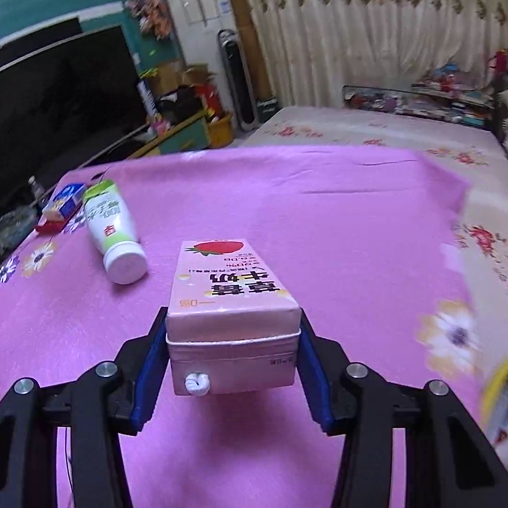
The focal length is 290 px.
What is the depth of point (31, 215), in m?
1.257
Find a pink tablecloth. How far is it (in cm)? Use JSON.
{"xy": [327, 229], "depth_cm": 25.5}
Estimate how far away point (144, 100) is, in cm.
182.4
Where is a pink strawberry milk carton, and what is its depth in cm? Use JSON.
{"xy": [229, 308], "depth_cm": 9.5}
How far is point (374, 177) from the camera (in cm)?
28.2
